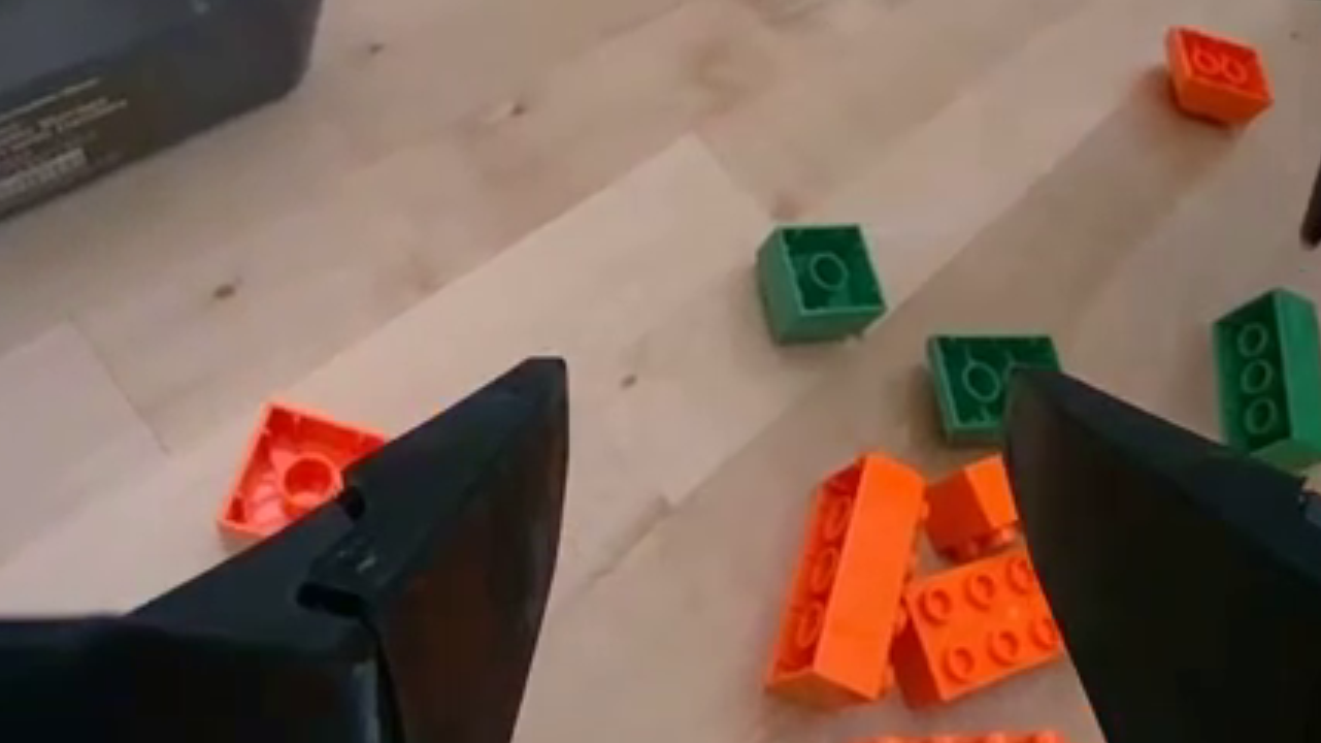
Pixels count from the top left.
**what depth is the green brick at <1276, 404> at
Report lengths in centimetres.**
35.9 centimetres

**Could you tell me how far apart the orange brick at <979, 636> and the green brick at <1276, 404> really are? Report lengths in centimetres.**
15.8 centimetres

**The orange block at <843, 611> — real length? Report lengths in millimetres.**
69 millimetres

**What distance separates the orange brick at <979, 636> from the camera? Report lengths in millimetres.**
285 millimetres

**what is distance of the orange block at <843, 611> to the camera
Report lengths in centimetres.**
26.3 centimetres

